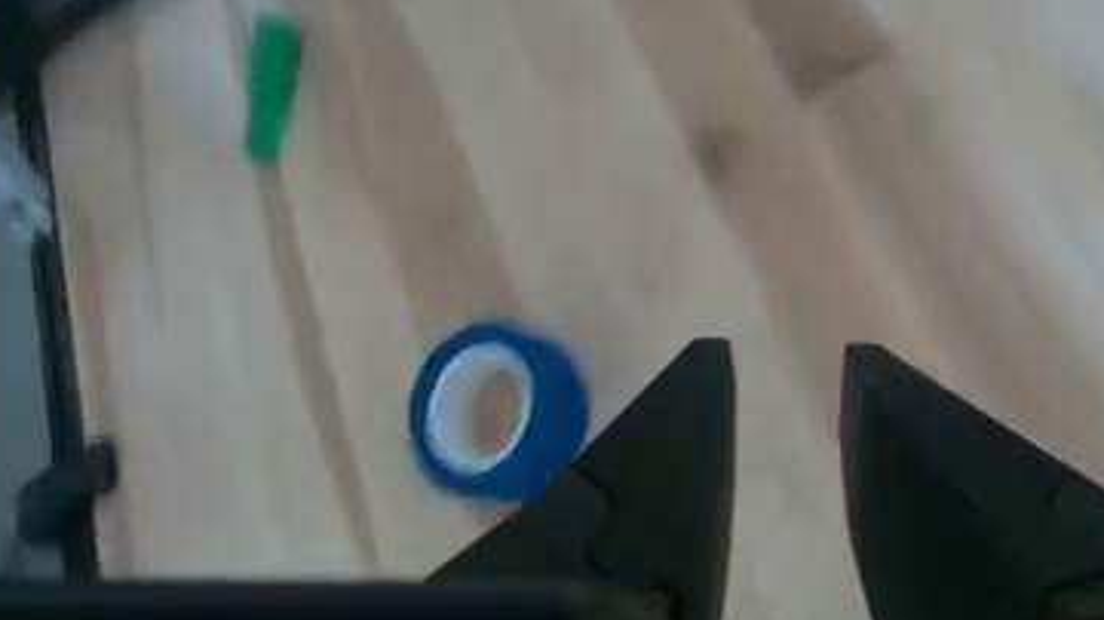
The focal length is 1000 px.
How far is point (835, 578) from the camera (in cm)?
30.7
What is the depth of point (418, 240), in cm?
41.6
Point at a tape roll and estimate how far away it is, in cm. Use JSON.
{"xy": [492, 357], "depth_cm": 35.9}
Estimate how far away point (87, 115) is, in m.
0.54
